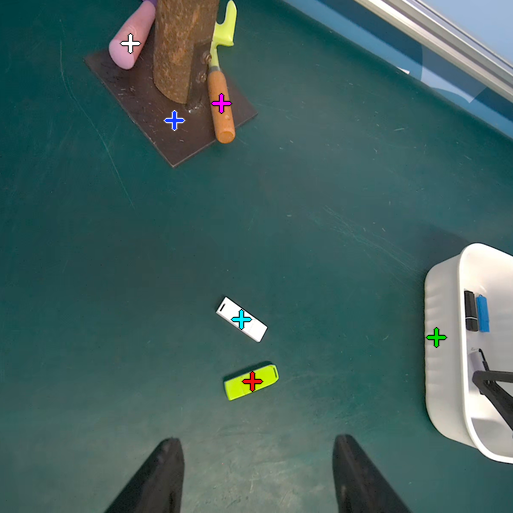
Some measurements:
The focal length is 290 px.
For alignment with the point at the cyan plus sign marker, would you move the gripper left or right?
Hmm, left.
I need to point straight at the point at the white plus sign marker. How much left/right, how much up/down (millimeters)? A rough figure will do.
Go 133 millimetres left and 146 millimetres up.
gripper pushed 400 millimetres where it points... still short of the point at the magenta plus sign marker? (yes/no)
No.
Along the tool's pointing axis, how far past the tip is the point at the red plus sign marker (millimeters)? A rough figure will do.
Looks like 151 millimetres.
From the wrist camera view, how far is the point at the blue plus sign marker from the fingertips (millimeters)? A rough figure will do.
Around 321 millimetres, I'd say.
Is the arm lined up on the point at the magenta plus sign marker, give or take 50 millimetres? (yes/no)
No.
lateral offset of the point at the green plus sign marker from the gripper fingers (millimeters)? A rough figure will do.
From here, 226 millimetres right.
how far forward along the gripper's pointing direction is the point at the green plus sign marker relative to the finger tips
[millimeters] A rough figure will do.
Something like 229 millimetres.
